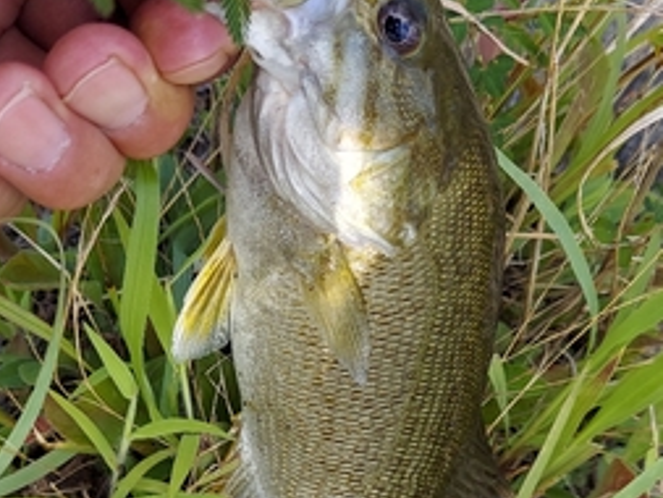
<question>For this image, determine the depth of the green leaf @ (559, 231).</question>
<answer>35.2 cm</answer>
